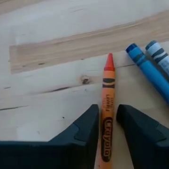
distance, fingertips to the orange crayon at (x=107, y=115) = 2 cm.
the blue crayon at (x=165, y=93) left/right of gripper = Right.
